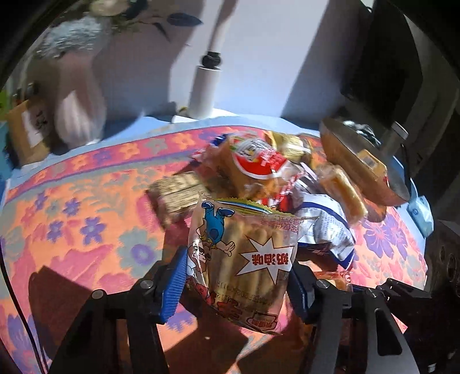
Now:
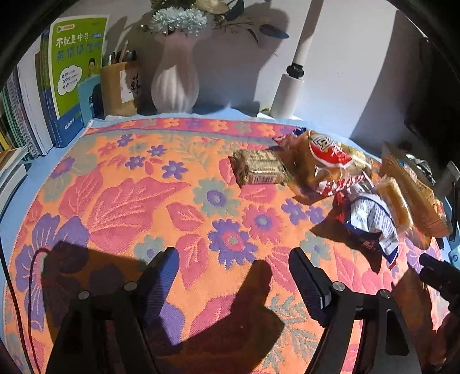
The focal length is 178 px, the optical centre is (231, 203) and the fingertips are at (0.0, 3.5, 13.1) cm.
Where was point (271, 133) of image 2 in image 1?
[190, 144]
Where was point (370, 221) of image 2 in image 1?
[316, 232]
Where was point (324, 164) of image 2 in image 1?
[255, 178]
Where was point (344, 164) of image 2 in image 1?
[278, 169]
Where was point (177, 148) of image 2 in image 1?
[90, 198]
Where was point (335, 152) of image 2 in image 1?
[265, 160]
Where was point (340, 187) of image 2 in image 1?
[279, 198]
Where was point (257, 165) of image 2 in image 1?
[176, 199]
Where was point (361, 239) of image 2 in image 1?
[310, 248]
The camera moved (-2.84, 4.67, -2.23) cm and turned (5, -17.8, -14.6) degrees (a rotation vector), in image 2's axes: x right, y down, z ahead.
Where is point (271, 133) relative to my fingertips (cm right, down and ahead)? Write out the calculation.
Match in image 1: (190, 144)
Lens distortion: too large to triangulate
Estimated depth ≈ 26.1 cm
Right of the camera ≈ 6.5 cm
Down from the camera ≈ -11.0 cm
From the fingertips = (right, down, depth) - fingertips = (6.5, -11.0, 26.1) - (0.0, 3.5, 13.1) = (6.5, -14.5, 13.0) cm
Between the fingers? no
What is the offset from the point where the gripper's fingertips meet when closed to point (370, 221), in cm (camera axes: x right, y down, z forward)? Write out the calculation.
Match in image 1: (316, 232)
Lens distortion: significant, but it mostly cancels in the depth
Without the rotation = (316, 232) rotated by (-5, 17.8, 14.6) degrees = (386, 291)
Disparity in y = 291 - 221 = 70 px
Pixels from centre = 291 - 203 = 88 px
Depth = (focal length * move down - pixels from centre * move ahead) / disparity = (178 * 4.67 - 88 * (-2.23)) / 70 = (831.26 - (-196.24)) / 70 = 1027.5 / 70 = 14.7 cm
Right of the camera ≈ 15.0 cm
Down from the camera ≈ 2.0 cm
From the fingertips = (right, down, depth) - fingertips = (15.0, 2.0, 14.7) - (0.0, 3.5, 13.1) = (15.0, -1.5, 1.6) cm
Between the fingers? no
